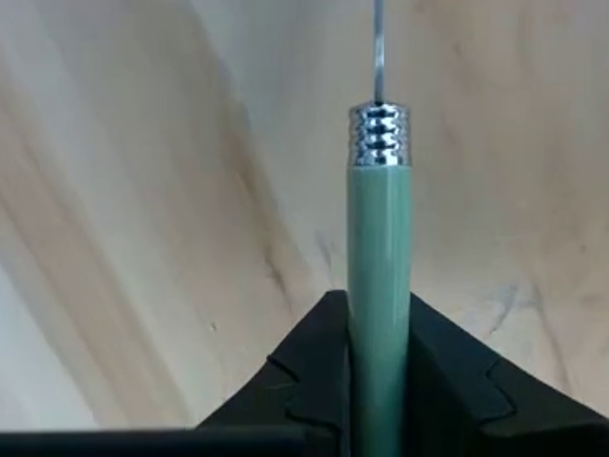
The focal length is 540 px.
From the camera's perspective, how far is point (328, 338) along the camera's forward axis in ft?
0.269

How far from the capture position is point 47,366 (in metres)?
0.140

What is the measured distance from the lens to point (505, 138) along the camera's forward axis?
0.350ft

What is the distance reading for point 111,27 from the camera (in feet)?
0.370

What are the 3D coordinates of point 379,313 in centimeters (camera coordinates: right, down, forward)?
(1.1, 1.3, 8.1)

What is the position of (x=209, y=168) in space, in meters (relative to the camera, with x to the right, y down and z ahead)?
(-0.020, -0.013, 0.118)

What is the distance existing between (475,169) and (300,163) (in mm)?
36

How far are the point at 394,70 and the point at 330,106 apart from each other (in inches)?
0.58

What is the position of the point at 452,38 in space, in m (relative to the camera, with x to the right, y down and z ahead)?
(0.029, -0.037, 0.103)

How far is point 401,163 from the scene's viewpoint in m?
0.081

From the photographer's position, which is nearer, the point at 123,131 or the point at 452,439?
the point at 452,439

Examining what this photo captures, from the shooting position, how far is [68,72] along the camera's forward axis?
117 mm

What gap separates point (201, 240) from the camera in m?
0.123

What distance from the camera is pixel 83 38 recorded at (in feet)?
0.375

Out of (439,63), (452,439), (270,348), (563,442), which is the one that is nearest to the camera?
(563,442)

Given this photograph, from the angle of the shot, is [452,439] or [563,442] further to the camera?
[452,439]

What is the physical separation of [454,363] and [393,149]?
0.032 m

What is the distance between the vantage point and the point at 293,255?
12.1 cm

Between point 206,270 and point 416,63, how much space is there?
65 millimetres

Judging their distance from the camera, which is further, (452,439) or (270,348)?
(270,348)

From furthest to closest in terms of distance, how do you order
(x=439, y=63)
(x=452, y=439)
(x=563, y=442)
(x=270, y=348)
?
1. (x=270, y=348)
2. (x=439, y=63)
3. (x=452, y=439)
4. (x=563, y=442)

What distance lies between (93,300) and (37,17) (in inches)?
2.53

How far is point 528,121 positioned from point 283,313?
67 mm
